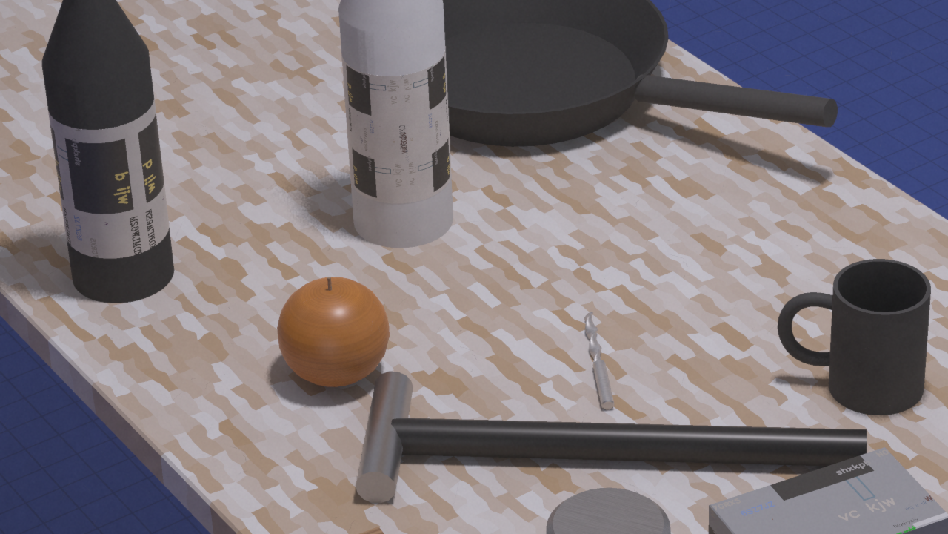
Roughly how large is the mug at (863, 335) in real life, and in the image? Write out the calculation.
Physical span ≈ 10.2 cm
Opposite edges: (778, 330), (926, 340)
Span in the image = √((926 − 778)² + (340 − 330)²) = 148 px
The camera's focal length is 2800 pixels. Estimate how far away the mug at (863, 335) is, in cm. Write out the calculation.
Distance = focal length × physical span / span in the image = 2800 × 10.2 / 148 = 193.0 cm
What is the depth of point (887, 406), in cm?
191.1
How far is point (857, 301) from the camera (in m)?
1.934
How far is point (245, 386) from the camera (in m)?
1.967
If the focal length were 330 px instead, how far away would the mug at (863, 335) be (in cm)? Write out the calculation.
Distance = focal length × physical span / span in the image = 330 × 10.2 / 148 = 22.7 cm
